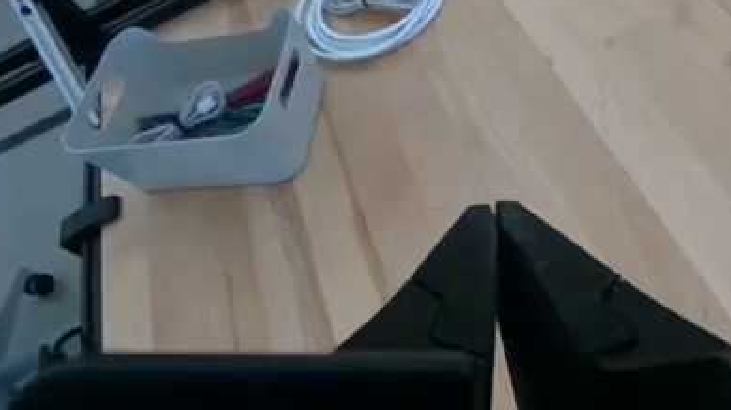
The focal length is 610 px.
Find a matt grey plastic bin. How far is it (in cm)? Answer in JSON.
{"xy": [254, 157], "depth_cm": 47.9}
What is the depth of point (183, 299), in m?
0.478
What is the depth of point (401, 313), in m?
0.065
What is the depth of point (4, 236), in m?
1.791
